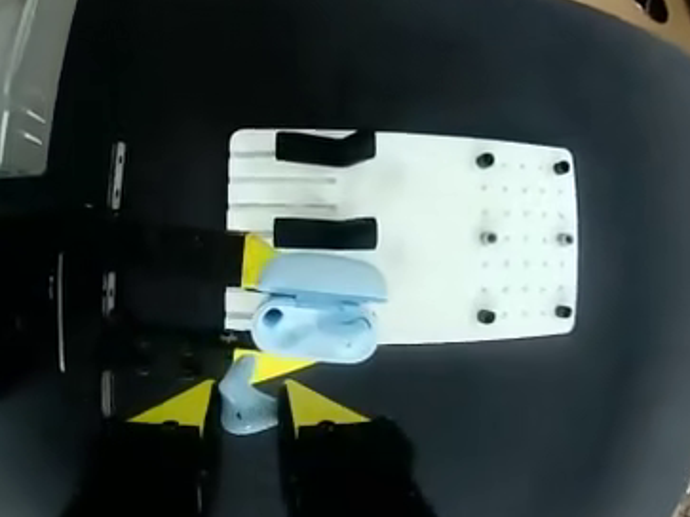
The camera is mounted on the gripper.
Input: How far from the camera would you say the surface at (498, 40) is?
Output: 31.5 centimetres
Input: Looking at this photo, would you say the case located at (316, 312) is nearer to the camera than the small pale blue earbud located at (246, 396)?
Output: No
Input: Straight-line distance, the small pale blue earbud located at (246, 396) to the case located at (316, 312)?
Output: 5.4 centimetres
